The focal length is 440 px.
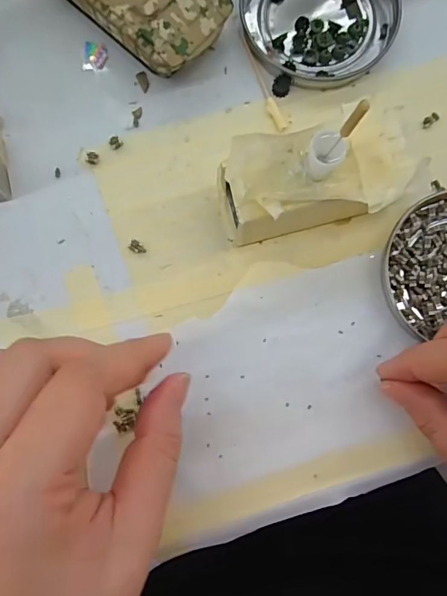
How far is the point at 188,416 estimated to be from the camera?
202 millimetres

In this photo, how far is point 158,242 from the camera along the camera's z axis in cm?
22.0

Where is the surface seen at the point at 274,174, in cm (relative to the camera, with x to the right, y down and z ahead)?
(2.2, -5.1, 19.1)

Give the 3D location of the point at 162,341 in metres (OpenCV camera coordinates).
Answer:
(-0.023, 0.017, 0.166)

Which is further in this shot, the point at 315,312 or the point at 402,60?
the point at 402,60

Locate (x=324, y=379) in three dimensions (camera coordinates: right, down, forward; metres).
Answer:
(0.049, 0.040, 0.207)

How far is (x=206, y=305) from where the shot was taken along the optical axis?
21.4cm

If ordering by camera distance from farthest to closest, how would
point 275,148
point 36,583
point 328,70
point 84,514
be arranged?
point 328,70 > point 275,148 > point 84,514 > point 36,583

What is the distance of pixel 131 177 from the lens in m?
0.226

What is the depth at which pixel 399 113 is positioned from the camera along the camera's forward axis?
0.654ft

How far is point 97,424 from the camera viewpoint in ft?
0.421

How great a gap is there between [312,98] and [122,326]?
151 millimetres

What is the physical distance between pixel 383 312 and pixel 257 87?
131mm

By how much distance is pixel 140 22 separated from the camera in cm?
21.5

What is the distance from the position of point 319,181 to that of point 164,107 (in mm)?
95

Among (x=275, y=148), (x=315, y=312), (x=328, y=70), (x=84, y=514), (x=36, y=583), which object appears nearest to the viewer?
(x=36, y=583)

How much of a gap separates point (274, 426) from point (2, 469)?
125 millimetres

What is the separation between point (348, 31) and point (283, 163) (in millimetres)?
102

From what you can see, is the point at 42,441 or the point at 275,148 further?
the point at 275,148

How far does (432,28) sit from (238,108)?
0.366 ft

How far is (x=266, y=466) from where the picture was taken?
20.1cm

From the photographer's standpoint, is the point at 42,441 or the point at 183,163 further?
the point at 183,163

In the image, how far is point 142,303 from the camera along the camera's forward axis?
0.213m
